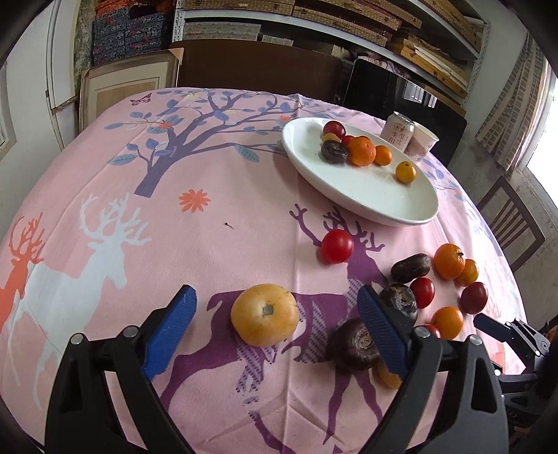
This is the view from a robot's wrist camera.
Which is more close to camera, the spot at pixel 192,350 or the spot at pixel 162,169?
the spot at pixel 192,350

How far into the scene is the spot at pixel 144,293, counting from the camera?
roughly 13.7 cm

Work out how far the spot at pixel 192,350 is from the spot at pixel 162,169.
roughly 20.2 cm

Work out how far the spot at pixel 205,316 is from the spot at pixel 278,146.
roughly 25.9 cm

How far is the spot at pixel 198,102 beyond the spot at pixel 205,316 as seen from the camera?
roughly 23.5 cm

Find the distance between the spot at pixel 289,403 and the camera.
roughly 11.0 cm

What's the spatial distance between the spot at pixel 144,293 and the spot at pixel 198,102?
roughly 40.2 cm

